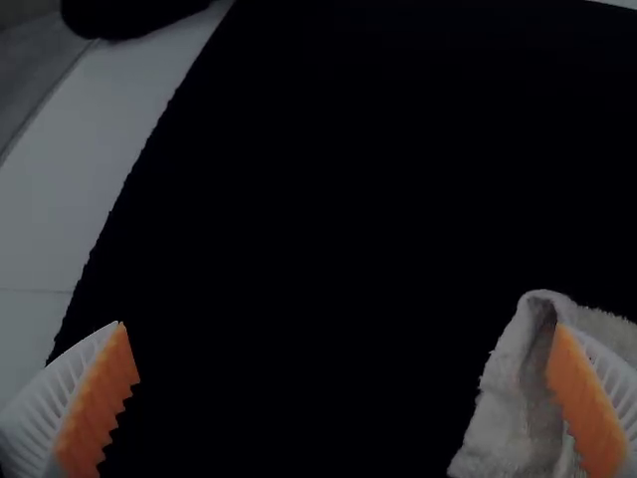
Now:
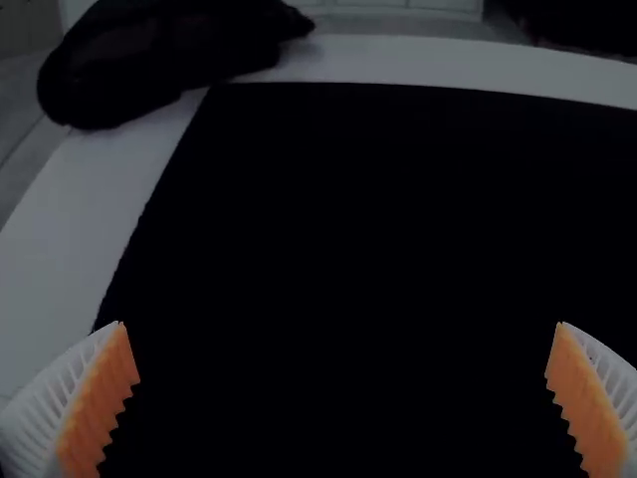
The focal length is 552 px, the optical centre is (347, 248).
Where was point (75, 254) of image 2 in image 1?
[97, 146]
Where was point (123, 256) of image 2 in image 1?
[149, 137]
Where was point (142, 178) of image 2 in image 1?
[171, 73]
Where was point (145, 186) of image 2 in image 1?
[174, 80]
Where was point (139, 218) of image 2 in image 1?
[167, 103]
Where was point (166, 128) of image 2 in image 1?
[195, 32]
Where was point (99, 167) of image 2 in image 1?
[125, 70]
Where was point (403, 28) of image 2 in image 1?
out of view
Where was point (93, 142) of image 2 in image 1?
[119, 51]
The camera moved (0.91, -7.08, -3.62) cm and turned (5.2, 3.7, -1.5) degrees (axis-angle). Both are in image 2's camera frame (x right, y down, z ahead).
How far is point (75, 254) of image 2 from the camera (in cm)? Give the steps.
In image 1: (97, 146)
Lens distortion: too large to triangulate
Depth ≈ 51.0 cm
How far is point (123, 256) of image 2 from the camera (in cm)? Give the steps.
In image 1: (149, 137)
Lens distortion: too large to triangulate
Depth ≈ 48.8 cm
